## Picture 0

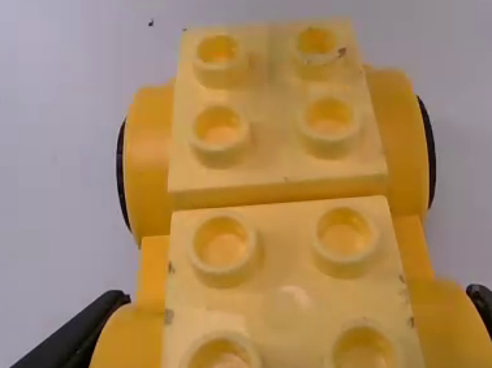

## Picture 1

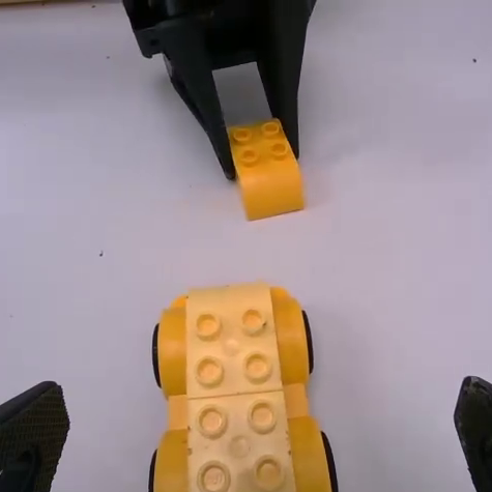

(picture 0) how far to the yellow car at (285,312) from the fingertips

approximately 0.034 metres

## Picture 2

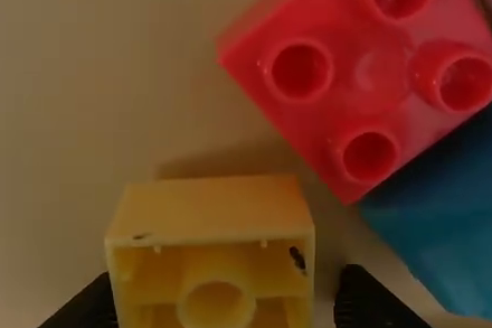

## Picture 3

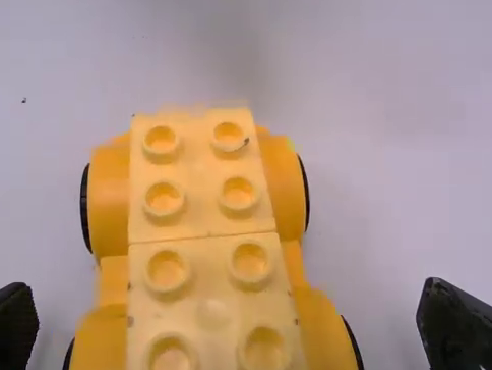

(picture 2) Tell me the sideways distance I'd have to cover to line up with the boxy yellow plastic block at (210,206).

0.004 metres to the left

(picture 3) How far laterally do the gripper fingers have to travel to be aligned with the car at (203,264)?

0.005 metres to the left

